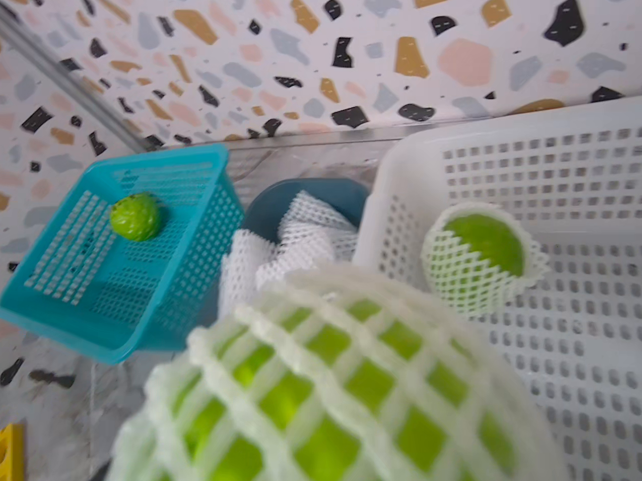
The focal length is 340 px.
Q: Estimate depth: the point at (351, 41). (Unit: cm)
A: approx. 40.6 centimetres
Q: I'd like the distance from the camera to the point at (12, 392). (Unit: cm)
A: approx. 55.1 centimetres
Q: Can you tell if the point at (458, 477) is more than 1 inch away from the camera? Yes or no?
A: yes
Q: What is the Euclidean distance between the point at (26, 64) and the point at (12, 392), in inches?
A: approx. 20.8 inches
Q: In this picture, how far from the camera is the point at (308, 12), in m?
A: approx. 0.394 metres
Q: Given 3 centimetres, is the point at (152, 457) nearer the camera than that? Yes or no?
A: no
